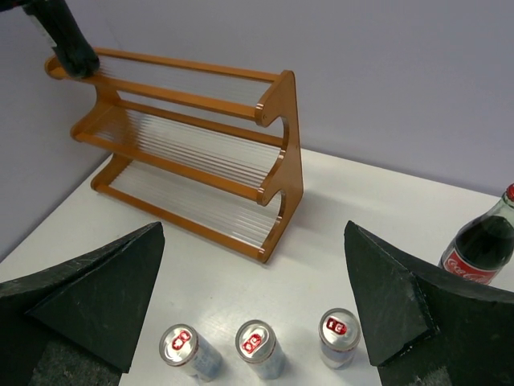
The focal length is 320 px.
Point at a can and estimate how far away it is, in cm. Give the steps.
Pixel: (258, 346)
Edge pixels: (247, 363), (275, 336)
Size in pixels = sqrt((275 - 247)^2 + (363 - 336)^2) = 39 px
Physical size: about 4.6 cm
Distance from the camera = focal length * physical size / size in pixels = 320 * 4.6 / 39 = 37.7 cm
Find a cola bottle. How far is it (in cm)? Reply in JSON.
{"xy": [480, 248], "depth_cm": 36.2}
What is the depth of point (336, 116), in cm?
68.0
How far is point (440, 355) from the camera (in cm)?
6.8
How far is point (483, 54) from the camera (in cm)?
46.6
